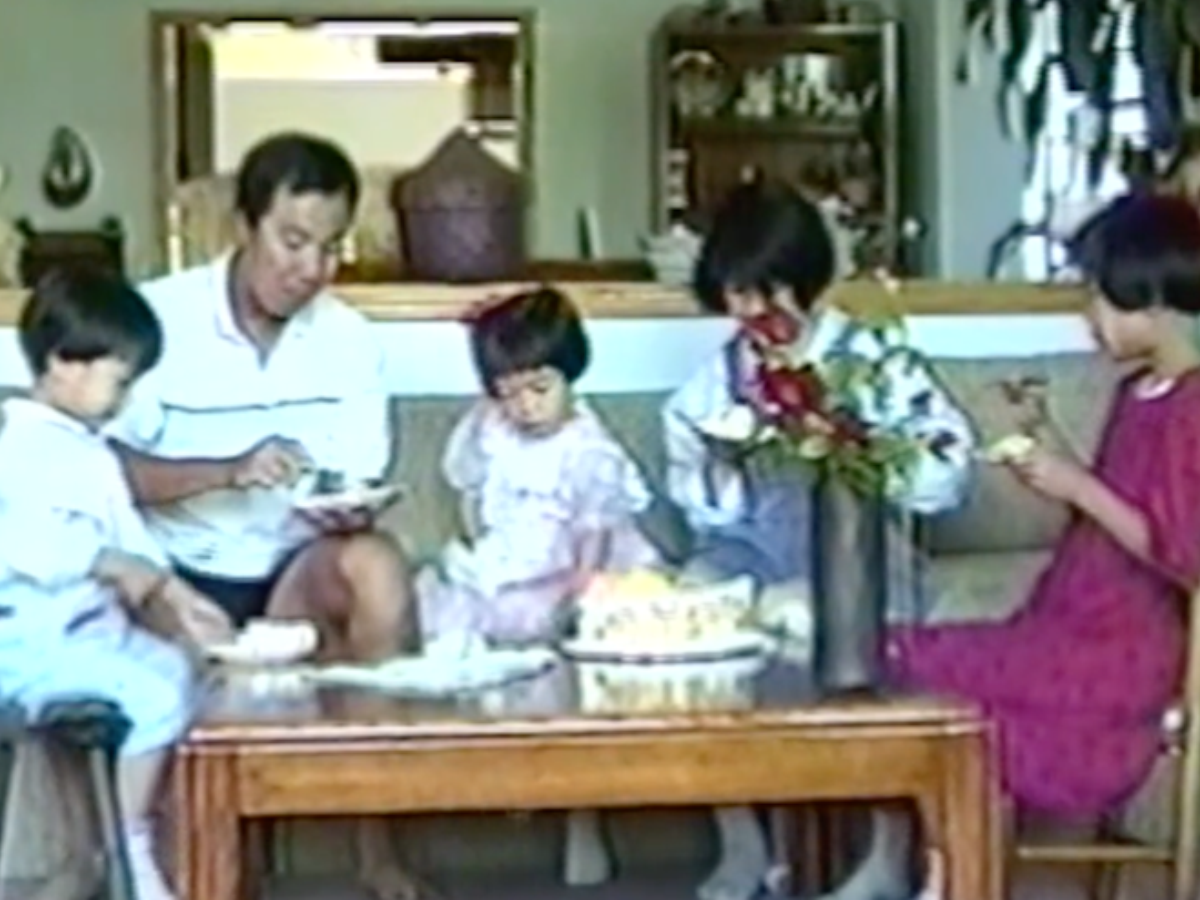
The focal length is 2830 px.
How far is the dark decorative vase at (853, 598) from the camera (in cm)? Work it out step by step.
Edges: (845, 482), (843, 692)
True span ≈ 23.2 cm
Span in pixels = √((845 − 843)² + (692 − 482)²) = 210 px
Distance = focal length × true span / span in pixels = 2830 × 23.2 / 210 = 312.6 cm
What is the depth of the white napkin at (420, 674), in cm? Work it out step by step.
Edges: (309, 679), (561, 659)
True span ≈ 28.4 cm
Span in pixels = √((561 − 309)² + (679 − 659)²) = 253 px
Distance = focal length × true span / span in pixels = 2830 × 28.4 / 253 = 317.7 cm
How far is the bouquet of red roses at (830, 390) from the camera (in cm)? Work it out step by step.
Edges: (701, 433), (953, 433)
True span ≈ 28.2 cm
Span in pixels = 953 − 701 = 252 px
Distance = focal length × true span / span in pixels = 2830 × 28.2 / 252 = 316.7 cm
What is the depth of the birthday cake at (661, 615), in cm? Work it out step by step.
Edges: (578, 608), (752, 615)
True span ≈ 20.1 cm
Span in pixels = √((752 − 578)² + (615 − 608)²) = 174 px
Distance = focal length × true span / span in pixels = 2830 × 20.1 / 174 = 326.9 cm
